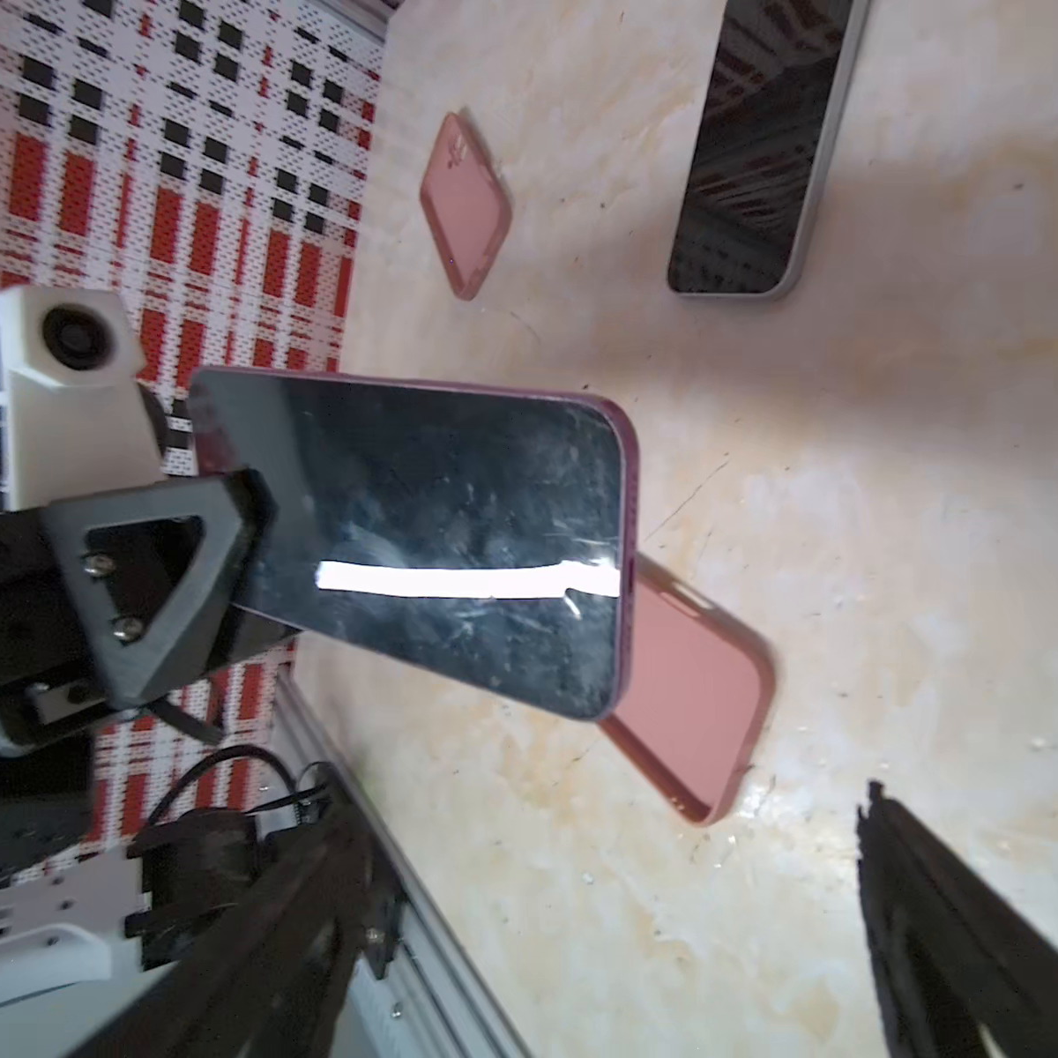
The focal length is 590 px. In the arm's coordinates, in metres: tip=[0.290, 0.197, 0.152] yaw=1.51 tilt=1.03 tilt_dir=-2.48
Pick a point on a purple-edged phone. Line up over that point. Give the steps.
Purple-edged phone: at (445, 545)
Where the gripper would land: (937, 761)
Gap right in the image ~ -0.052 m
Gap up in the image ~ 0.054 m
Image right, in the arm's axes = (cos(yaw), sin(yaw)) = (cos(1.51), sin(1.51)) = (0.061, 0.998)
Image up, in the arm's axes = (-sin(yaw), cos(yaw)) = (-0.998, 0.061)
Move = gap right * image right + gap up * image up = -0.052 * (0.061, 0.998) + 0.054 * (-0.998, 0.061) = (-0.057, -0.049) m
New position = tip + move = (0.290, 0.197) + (-0.057, -0.049) = (0.233, 0.148) m
Distance to move = sqrt((-0.057)**2 + (-0.049)**2) = 0.075 m
Lined up before moving (within 0.02 m)? 0.075 >= 0.02, so no
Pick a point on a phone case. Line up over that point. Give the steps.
Phone case: at (686, 721)
Where the gripper would land: (937, 761)
Gap right in the image ~ -0.102 m
Gap up in the image ~ 0.005 m
Image right, in the arm's axes = (cos(yaw), sin(yaw)) = (cos(1.51), sin(1.51)) = (0.061, 0.998)
Image up, in the arm's axes = (-sin(yaw), cos(yaw)) = (-0.998, 0.061)
Move = gap right * image right + gap up * image up = -0.102 * (0.061, 0.998) + 0.005 * (-0.998, 0.061) = (-0.011, -0.101) m
New position = tip + move = (0.290, 0.197) + (-0.011, -0.101) = (0.279, 0.096) m
Distance to move = sqrt((-0.011)**2 + (-0.101)**2) = 0.102 m
Lined up before moving (within 0.02 m)? 0.102 >= 0.02, so no
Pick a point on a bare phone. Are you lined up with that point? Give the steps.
Bare phone: at (786, 46)
Where the gripper would land: (937, 761)
Gap right in the image ~ -0.017 m
Gap up in the image ~ 0.256 m
Image right, in the arm's axes = (cos(yaw), sin(yaw)) = (cos(1.51), sin(1.51)) = (0.061, 0.998)
Image up, in the arm's axes = (-sin(yaw), cos(yaw)) = (-0.998, 0.061)
Move = gap right * image right + gap up * image up = -0.017 * (0.061, 0.998) + 0.256 * (-0.998, 0.061) = (-0.257, -0.001) m
New position = tip + move = (0.290, 0.197) + (-0.257, -0.001) = (0.033, 0.196) m
Distance to move = sqrt((-0.257)**2 + (-0.001)**2) = 0.257 m
Lined up (within 0.02 m)? 0.257 >= 0.02, so no
